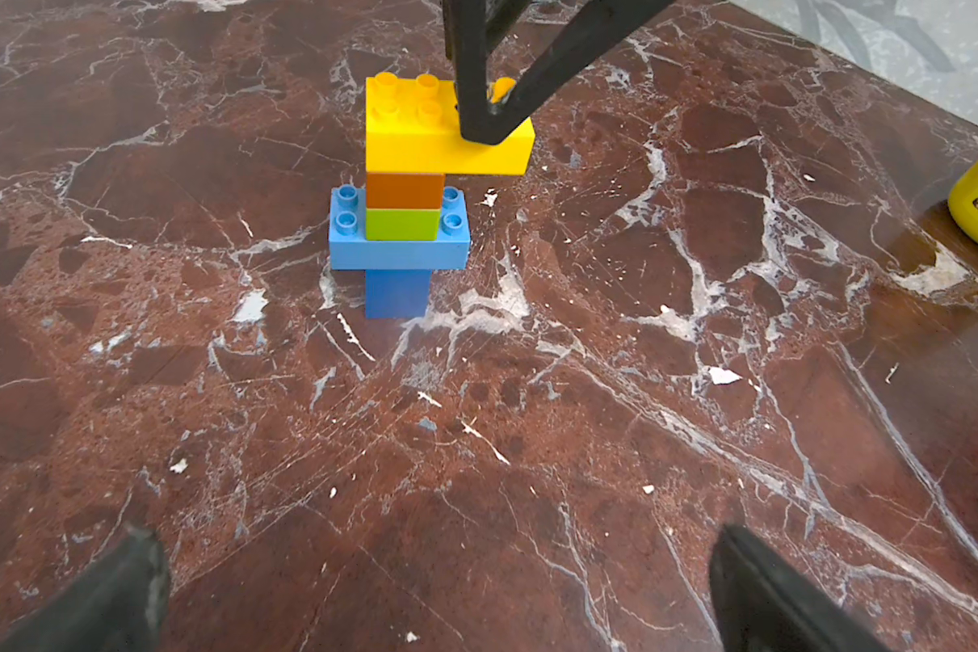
Looking at the image, does the small blue brick at (394, 288) sit to the right of the end effector? Reply YES or NO.
NO
How far must the end effector move forward until its tips are level with the small blue brick at (394, 288), in cm? No need to be exact.
17 cm
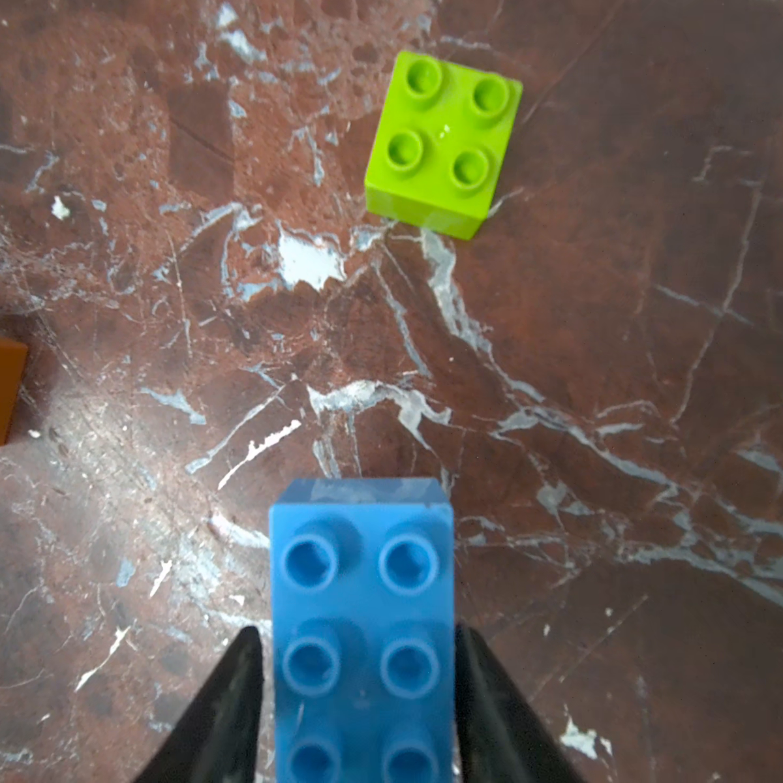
Looking at the image, does the small green lego brick at (449, 109) sit to the right of the end effector? Reply YES or NO.
YES
How far must the end effector move forward until its tips are level with the small green lego brick at (449, 109), in cm? No need to be exact.
6 cm
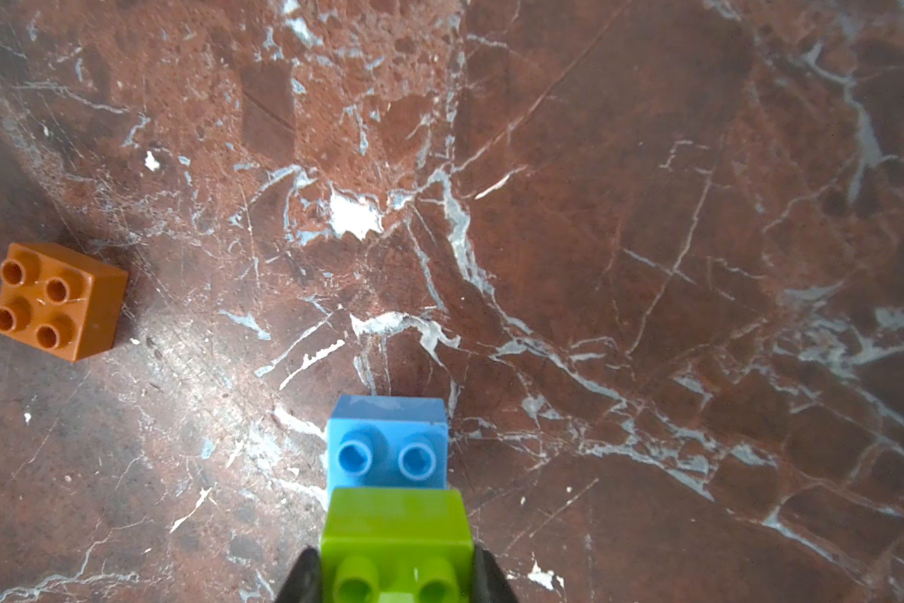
Looking at the image, does the small orange lego brick at (61, 292) sit to the right of the end effector? Reply YES or NO.
NO
How far must the end effector move forward until its tips are level with the small orange lego brick at (61, 292), in cm? No need to be exact.
8 cm
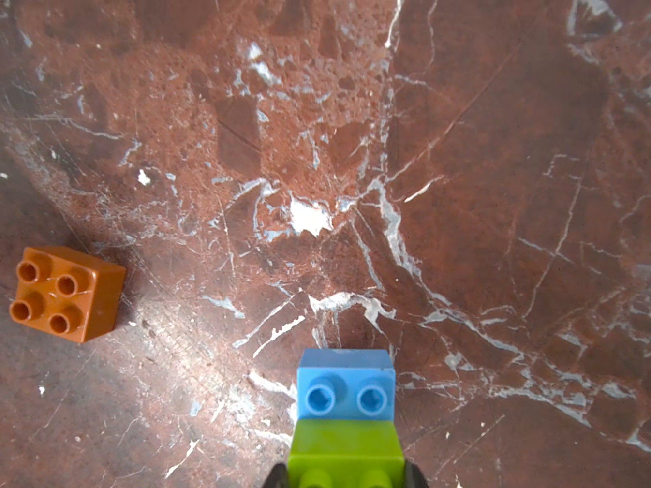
Looking at the image, does the small orange lego brick at (67, 298) sit to the right of the end effector? Reply YES or NO.
NO
How far must the end effector move forward until its tips are level with the small orange lego brick at (67, 298), in cm? No need to be exact.
6 cm
